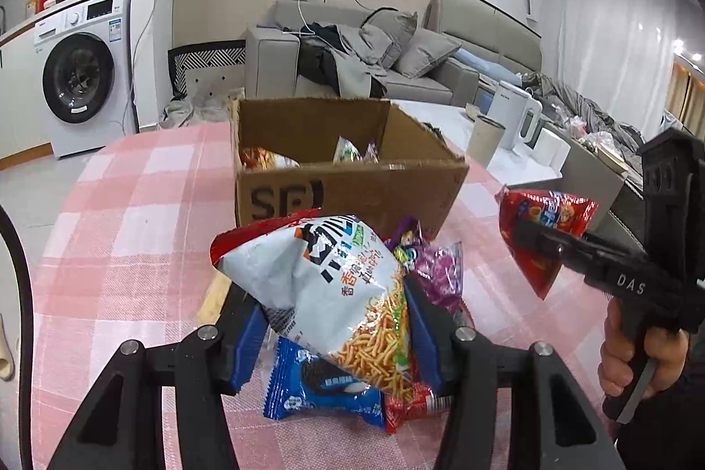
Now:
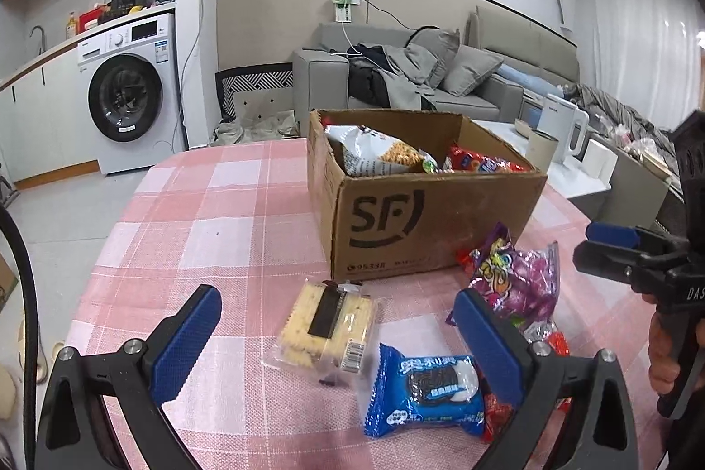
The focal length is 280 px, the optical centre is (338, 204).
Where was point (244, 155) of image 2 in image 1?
[178, 140]
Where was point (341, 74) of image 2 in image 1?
[291, 53]
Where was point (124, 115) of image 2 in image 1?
[77, 96]
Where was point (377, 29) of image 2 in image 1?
[333, 8]
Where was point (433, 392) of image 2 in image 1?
[327, 382]
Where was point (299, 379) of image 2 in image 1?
hidden
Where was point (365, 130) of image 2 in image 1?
moved
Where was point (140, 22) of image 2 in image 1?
[96, 0]
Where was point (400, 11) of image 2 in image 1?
out of view
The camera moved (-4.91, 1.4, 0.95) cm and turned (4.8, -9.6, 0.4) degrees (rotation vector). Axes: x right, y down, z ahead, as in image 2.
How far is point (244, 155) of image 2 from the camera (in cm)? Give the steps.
Same point in image 1: (178, 140)
Lens distortion: too large to triangulate
Estimated depth ≈ 57.2 cm
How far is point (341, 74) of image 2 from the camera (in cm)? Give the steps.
Same point in image 1: (291, 53)
Lens distortion: too large to triangulate
Estimated depth ≈ 153.7 cm
